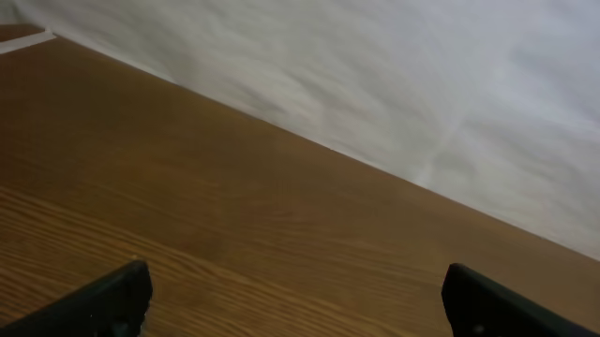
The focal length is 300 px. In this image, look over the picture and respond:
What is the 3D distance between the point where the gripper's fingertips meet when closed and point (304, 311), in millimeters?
224

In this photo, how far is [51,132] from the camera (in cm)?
36.7

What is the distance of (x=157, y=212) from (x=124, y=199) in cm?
3.7

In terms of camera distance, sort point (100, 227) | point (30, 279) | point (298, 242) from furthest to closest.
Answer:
point (298, 242) > point (100, 227) > point (30, 279)

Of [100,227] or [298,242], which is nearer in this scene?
[100,227]

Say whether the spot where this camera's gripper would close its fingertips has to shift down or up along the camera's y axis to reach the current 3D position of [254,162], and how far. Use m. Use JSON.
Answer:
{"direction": "up", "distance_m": 0.047}

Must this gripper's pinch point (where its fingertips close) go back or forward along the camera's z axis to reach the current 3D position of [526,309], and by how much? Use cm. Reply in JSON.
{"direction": "back", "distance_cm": 3.1}

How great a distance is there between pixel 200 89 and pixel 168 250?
415mm

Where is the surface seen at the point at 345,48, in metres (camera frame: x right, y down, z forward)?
(0.095, -0.221, 0.552)

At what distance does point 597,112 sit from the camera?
21.96 inches

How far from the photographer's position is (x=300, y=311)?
293 millimetres

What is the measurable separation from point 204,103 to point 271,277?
0.41 metres

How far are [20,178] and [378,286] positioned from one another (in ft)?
1.31

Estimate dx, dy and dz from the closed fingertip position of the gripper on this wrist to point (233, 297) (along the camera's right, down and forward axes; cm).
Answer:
(-5.5, 8.2, 18.3)

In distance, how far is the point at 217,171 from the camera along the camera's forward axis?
1.404 ft

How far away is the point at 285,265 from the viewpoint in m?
0.33

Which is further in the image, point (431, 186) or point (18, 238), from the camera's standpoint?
point (431, 186)

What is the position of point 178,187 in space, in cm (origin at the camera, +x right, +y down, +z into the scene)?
(-14.0, 2.2, 37.2)

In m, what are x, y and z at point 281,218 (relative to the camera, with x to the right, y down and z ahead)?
(-0.015, 0.064, 0.398)

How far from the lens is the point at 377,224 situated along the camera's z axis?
0.47 meters

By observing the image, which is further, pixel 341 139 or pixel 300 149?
pixel 341 139

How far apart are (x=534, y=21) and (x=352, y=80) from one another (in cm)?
31.0

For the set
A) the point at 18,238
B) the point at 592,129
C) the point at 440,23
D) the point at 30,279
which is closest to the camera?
the point at 30,279

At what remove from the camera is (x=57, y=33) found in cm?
59.9

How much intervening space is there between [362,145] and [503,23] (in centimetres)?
31.7

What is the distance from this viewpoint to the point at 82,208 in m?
0.30

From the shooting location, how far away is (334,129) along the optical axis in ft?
2.07
